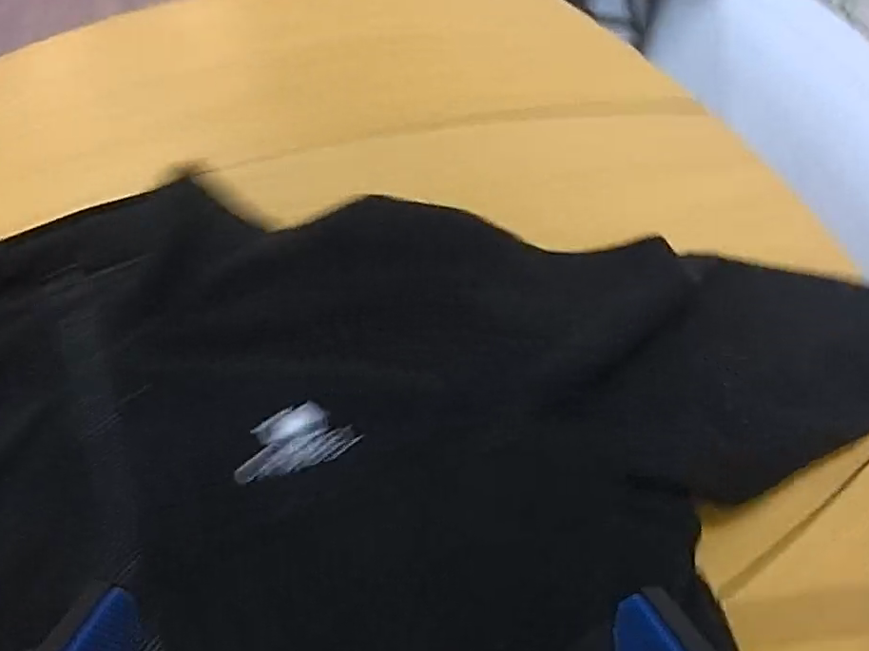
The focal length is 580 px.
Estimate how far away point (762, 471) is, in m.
0.29
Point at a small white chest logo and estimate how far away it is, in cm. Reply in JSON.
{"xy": [294, 443], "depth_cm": 26.8}
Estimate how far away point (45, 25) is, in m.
1.80
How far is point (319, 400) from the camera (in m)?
0.28
